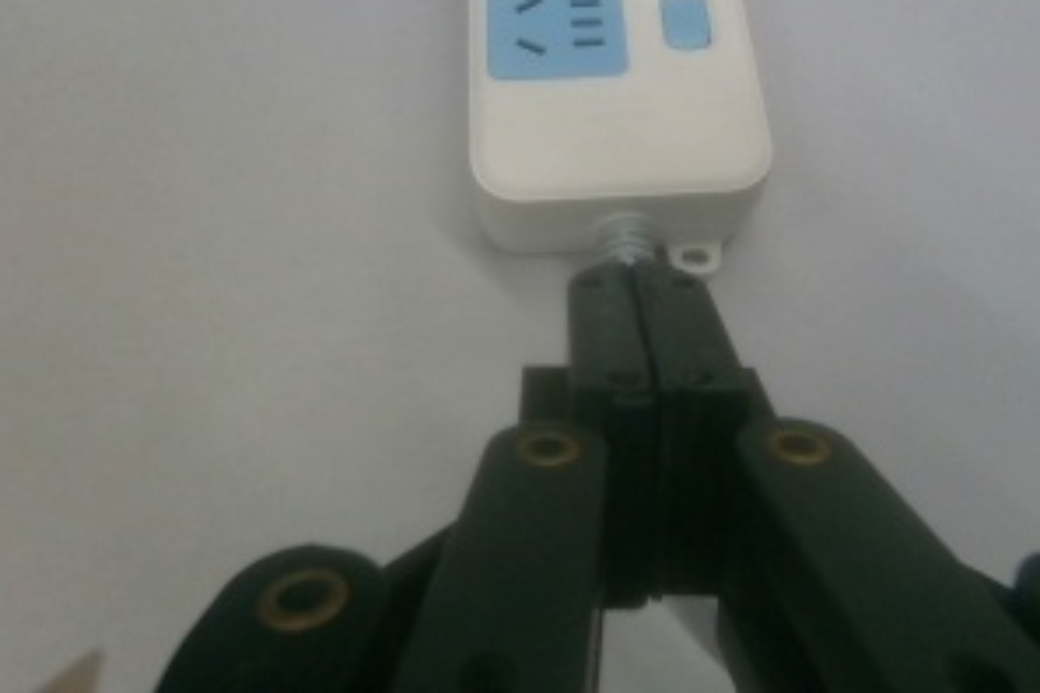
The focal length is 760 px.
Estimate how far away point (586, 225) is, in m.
0.180
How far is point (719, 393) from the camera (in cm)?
8.1
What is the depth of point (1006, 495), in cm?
17.4
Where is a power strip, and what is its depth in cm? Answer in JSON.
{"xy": [618, 106], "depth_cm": 18.1}
